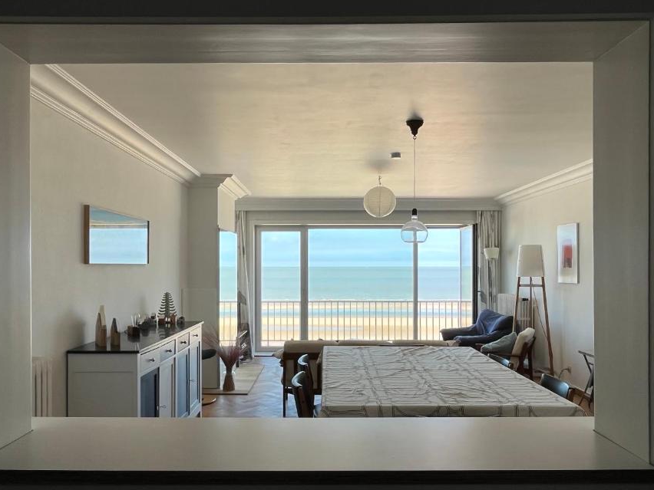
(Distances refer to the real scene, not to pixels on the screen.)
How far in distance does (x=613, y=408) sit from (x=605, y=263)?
359mm

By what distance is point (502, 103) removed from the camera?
144 inches

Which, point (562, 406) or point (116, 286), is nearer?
point (562, 406)

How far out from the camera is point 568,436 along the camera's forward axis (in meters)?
1.38

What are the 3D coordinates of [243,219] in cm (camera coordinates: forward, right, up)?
(903, -136, 41)

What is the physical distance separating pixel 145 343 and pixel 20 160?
2.67 metres

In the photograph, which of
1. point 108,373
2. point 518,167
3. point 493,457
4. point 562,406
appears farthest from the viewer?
point 518,167

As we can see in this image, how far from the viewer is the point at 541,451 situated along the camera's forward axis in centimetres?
128

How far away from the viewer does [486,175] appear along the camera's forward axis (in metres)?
6.64

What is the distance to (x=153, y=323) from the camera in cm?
480

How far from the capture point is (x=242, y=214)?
9.03 metres

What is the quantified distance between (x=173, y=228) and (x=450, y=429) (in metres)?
4.94

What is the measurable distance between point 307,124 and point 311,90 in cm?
81

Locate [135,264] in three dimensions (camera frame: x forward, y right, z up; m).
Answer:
(4.64, -1.62, -0.16)

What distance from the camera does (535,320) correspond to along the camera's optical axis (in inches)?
295

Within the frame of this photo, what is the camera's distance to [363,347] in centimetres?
509

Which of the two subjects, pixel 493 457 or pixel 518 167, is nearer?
pixel 493 457

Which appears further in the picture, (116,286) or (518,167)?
(518,167)

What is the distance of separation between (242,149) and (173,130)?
0.82m

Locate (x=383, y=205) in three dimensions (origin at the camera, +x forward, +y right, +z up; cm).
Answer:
(480, 49, 34)

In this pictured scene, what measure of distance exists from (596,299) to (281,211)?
25.7 feet

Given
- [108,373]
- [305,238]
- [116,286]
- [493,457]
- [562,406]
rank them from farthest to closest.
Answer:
1. [305,238]
2. [116,286]
3. [108,373]
4. [562,406]
5. [493,457]

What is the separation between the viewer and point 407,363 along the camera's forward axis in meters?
4.22
